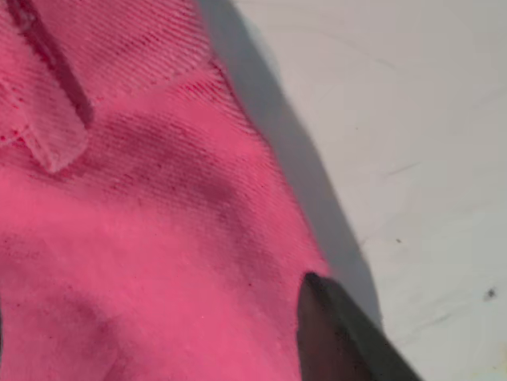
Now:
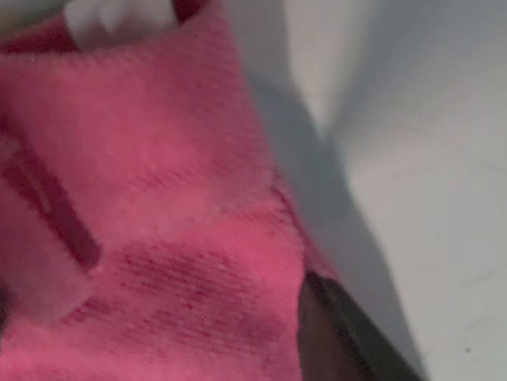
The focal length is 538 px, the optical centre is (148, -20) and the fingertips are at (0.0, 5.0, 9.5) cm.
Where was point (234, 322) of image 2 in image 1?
[194, 182]
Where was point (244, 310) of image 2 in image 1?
[202, 173]
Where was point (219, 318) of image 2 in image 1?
[182, 177]
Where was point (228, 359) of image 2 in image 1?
[191, 211]
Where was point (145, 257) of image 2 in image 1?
[123, 126]
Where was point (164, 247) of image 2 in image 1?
[137, 118]
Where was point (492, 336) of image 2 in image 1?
[416, 229]
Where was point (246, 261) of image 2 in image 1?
[199, 133]
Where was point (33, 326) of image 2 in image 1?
[43, 175]
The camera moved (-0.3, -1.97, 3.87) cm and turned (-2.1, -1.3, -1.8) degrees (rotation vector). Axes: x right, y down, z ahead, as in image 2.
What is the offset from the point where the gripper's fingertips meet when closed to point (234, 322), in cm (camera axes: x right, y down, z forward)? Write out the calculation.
In image 1: (194, 182)
Lens distortion: small
Corrected for the turn = (194, 182) rotated by (2.1, 1.3, 1.8) degrees = (200, 162)
Disparity in y = 162 - 322 = -160 px
Pixels from centre = 162 - (-20) = 182 px
Depth = (focal length * move down - pixels from centre * move ahead) / disparity = (538 * (-1.97) - 182 * 3.87) / (-160) = (-1059.86 - 704.34) / (-160) = -1764.2 / (-160) = 11.0 cm
Right of the camera ~ 1.8 cm
Down from the camera ~ 6.5 cm
From the fingertips = (right, down, depth) - fingertips = (1.8, 6.5, 11.0) - (0.0, 5.0, 9.5) = (1.8, 1.5, 1.5) cm
Is that point where the fingertips would close? no
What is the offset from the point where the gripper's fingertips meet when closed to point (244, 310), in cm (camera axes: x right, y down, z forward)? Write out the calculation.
In image 1: (202, 173)
Lens distortion: small
Corrected for the turn = (202, 173) rotated by (2.1, 1.3, 1.8) degrees = (208, 153)
Disparity in y = 153 - 310 = -157 px
Pixels from centre = 153 - (-20) = 173 px
Depth = (focal length * move down - pixels from centre * move ahead) / disparity = (538 * (-1.97) - 173 * 3.87) / (-157) = (-1059.86 - 669.51) / (-157) = -1729.37 / (-157) = 11.0 cm
Right of the camera ~ 2.0 cm
Down from the camera ~ 6.3 cm
From the fingertips = (right, down, depth) - fingertips = (2.0, 6.3, 11.0) - (0.0, 5.0, 9.5) = (2.0, 1.3, 1.5) cm
Is that point where the fingertips would close? maybe
